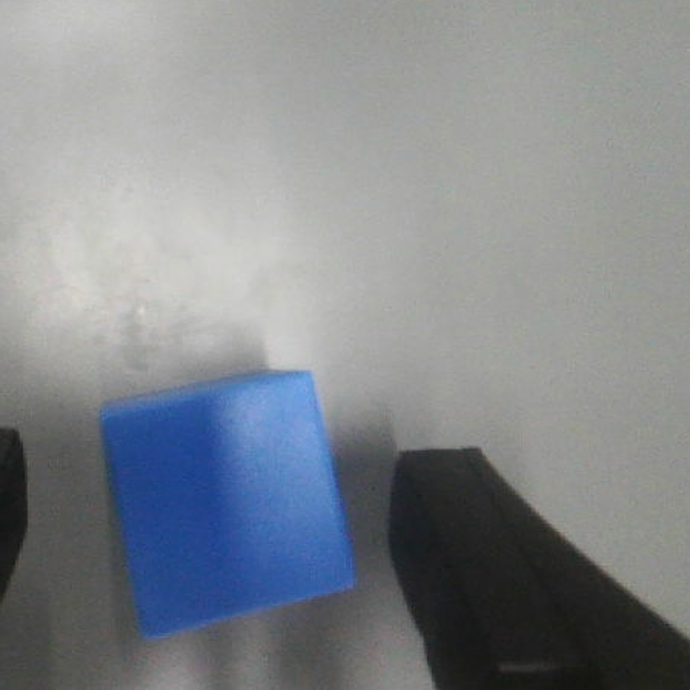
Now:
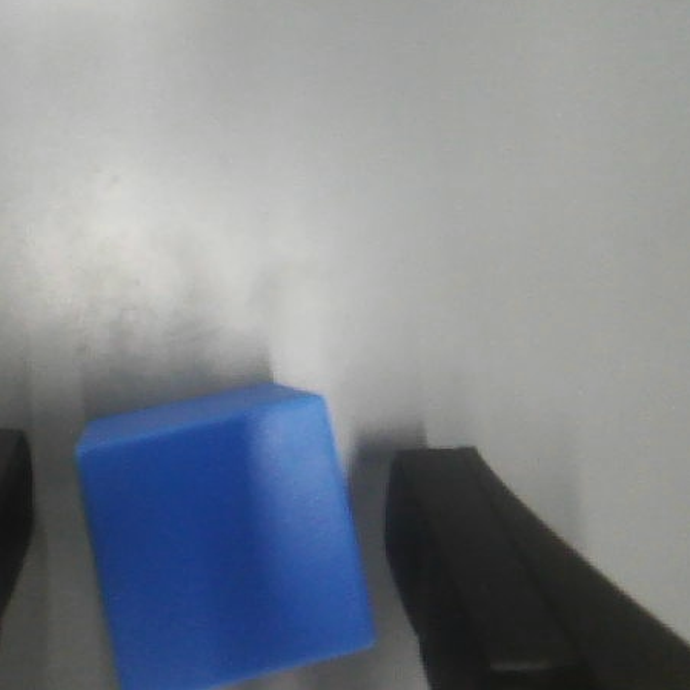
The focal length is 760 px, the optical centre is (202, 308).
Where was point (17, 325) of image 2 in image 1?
[42, 318]
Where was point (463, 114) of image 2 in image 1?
[433, 133]
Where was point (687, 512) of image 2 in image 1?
[641, 487]
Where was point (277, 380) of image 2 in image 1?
[271, 366]
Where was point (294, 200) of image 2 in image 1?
[286, 209]
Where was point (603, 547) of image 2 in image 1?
[564, 517]
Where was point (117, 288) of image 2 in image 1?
[130, 286]
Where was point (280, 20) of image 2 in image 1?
[272, 53]
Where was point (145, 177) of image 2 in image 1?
[154, 189]
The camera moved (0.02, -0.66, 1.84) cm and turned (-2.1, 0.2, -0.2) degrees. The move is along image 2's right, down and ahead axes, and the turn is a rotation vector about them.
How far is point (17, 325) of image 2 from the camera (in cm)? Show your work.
Match in image 1: (42, 318)
Lens distortion: small
With the camera's turn undone = (42, 318) rotated by (2.1, -0.2, 0.2) degrees = (39, 290)
Shift in y = 290 − 325 = -35 px
Pixels from centre = 290 − 308 = -18 px
Depth = (focal length × move down − pixels from centre × move ahead) / shift = (760 × (-0.66) − (-18) × 1.84) / (-35) = (-501.6 − (-33.12)) / (-35) = -468.48 / (-35) = 13.4 cm
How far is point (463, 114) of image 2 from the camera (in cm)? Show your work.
Match in image 1: (433, 133)
Lens distortion: small
With the camera's turn undone = (433, 133) rotated by (2.1, -0.2, 0.2) degrees = (433, 104)
Shift in x = 433 − 463 = -30 px
Pixels from centre = 433 − 202 = 231 px
Depth = (focal length × move right − pixels from centre × move ahead) / shift = (760 × 0.02 − 231 × 1.84) / (-30) = (15.2 − 425.04) / (-30) = -409.84 / (-30) = 13.7 cm
